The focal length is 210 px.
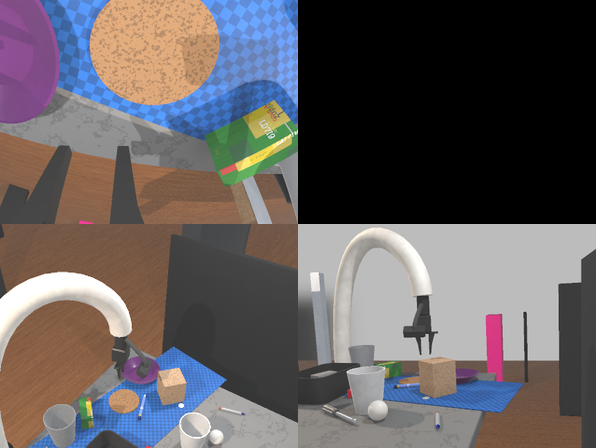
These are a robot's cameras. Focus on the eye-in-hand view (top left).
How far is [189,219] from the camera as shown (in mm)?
2119

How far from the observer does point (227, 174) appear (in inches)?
7.11

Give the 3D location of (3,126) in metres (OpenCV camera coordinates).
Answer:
(-0.170, 0.021, 0.202)

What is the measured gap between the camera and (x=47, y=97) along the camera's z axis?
0.152 m

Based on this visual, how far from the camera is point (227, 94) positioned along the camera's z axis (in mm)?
186

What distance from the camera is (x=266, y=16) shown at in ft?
0.463

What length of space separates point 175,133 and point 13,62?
0.562ft

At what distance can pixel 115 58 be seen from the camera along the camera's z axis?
15.6 centimetres

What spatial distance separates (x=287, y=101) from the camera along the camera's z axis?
0.644 feet

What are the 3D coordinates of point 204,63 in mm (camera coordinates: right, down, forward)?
(45, -39, 162)

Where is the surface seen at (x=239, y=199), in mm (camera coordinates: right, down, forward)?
(594, 581, 1203)

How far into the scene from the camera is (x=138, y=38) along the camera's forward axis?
0.482 ft

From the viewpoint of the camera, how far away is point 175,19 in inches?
5.48
